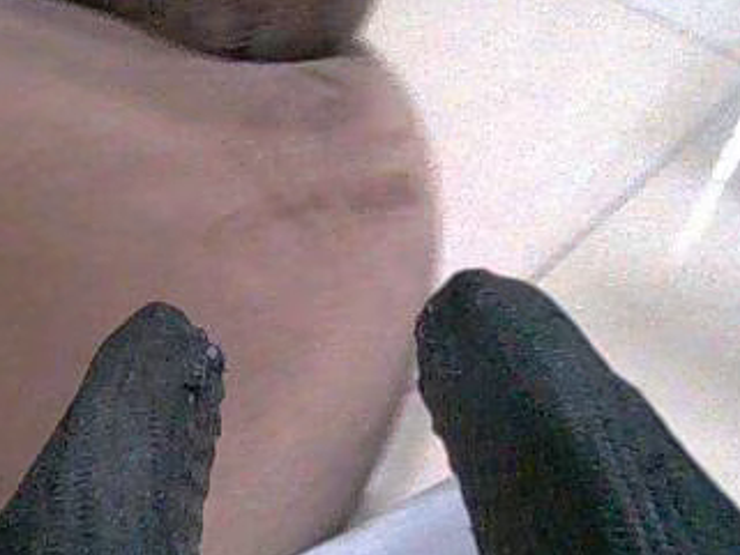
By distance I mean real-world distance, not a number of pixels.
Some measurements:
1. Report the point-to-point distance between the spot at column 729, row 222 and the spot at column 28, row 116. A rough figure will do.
79 cm
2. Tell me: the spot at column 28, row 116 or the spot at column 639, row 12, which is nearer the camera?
The spot at column 28, row 116
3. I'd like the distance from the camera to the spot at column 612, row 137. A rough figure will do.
114 cm
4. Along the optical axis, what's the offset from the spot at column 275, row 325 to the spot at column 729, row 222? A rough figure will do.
59 cm
